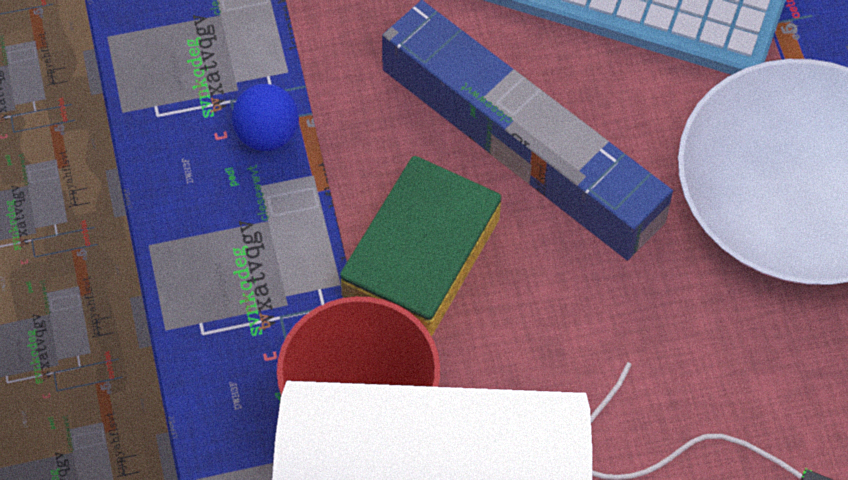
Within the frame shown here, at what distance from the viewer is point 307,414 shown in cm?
65.9

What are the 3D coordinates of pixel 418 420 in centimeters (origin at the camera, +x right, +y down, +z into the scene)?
(-0.2, 5.8, 65.8)

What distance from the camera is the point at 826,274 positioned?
1.254m

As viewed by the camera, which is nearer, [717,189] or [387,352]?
[387,352]

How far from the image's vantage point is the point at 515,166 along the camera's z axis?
4.269 ft

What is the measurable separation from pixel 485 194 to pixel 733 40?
0.207 m

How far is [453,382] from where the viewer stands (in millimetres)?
1239

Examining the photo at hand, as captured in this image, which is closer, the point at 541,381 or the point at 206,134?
the point at 541,381

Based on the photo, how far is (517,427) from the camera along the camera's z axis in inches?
25.84

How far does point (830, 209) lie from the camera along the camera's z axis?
4.247 feet

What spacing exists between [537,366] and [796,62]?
0.259 metres

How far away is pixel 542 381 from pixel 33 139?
1216 mm

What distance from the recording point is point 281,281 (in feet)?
4.176

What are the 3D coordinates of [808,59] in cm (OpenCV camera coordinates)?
(24.4, -11.5, 129.9)

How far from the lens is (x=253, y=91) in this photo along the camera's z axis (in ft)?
4.238

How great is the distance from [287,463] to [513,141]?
0.655 m
